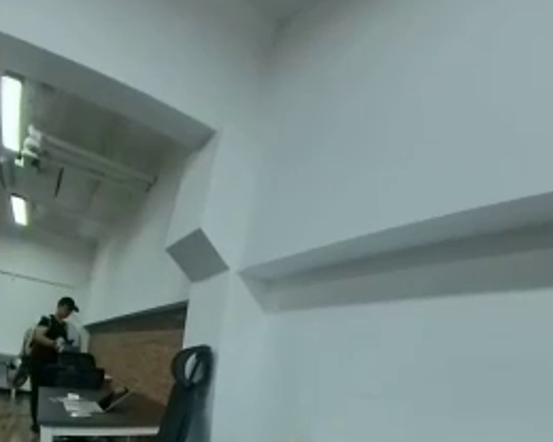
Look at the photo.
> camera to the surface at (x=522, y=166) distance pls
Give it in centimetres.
It's 56.2 centimetres away.
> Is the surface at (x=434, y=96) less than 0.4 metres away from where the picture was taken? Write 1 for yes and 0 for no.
0
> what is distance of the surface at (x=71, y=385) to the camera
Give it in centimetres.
It's roughly 229.9 centimetres from the lens.
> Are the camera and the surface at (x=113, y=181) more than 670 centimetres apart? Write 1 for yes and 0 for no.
0
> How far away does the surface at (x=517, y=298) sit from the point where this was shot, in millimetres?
Estimated at 589 millimetres.
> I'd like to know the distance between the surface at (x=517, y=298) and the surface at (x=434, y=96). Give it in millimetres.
That's roughly 587 millimetres.
